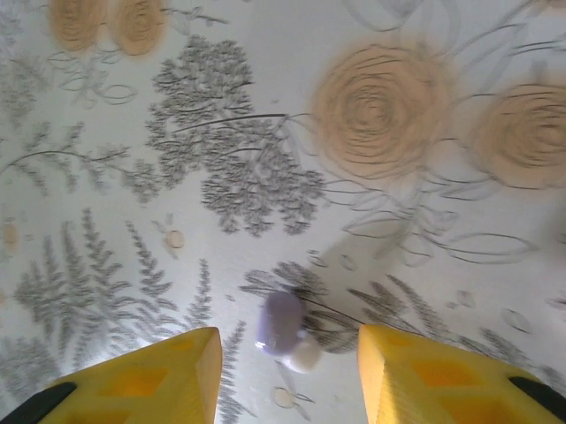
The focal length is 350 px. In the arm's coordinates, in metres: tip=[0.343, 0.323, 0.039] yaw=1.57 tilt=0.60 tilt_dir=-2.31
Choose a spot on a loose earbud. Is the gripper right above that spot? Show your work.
Loose earbud: pixel (285, 325)
Spot straight below the gripper: (323, 313)
Gap right in the picture ≈ -0.010 m
Gap up in the picture ≈ -0.002 m
Picture right, in the arm's axes = (cos(yaw), sin(yaw)) = (cos(1.57), sin(1.57)) = (0.001, 1.000)
Picture up, in the arm's axes = (-sin(yaw), cos(yaw)) = (-1.000, 0.001)
Move = gap right * picture right + gap up * picture up = -0.010 * (0.001, 1.000) + (-0.002) * (-1.000, 0.001) = (0.002, -0.010) m
New position = tip + move = (0.343, 0.323) + (0.002, -0.010) = (0.345, 0.313) m
Length of the move = sqrt(0.002^2 + (-0.010)^2) = 0.010 m
Lined up (within 0.02 m)? 0.010 < 0.02, so yes
